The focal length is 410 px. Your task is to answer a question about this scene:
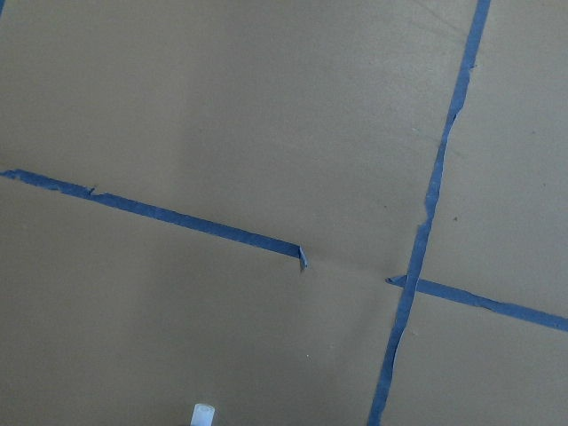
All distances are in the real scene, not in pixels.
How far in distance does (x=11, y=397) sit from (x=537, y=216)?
445mm

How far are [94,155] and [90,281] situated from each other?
104 millimetres

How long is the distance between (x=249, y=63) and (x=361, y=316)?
0.737 ft

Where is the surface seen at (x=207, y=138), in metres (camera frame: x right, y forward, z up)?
(-0.064, 0.338, 0.060)

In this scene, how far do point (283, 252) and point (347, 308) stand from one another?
67 mm

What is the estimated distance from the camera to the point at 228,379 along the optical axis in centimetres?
32.4

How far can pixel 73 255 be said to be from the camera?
1.107ft

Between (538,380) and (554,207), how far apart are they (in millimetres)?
134

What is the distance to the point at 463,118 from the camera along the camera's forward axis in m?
0.328

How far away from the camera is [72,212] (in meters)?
0.340

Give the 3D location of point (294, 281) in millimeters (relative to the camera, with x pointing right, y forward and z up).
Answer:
(7, 326, -56)

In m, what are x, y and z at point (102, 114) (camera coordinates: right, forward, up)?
(-0.153, 0.344, 0.082)

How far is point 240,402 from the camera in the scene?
0.322 m

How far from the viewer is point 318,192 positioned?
33.0cm

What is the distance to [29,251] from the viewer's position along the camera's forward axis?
33.9cm

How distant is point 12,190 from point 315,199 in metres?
0.254

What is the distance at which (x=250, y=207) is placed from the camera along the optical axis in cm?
33.2

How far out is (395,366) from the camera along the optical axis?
318mm
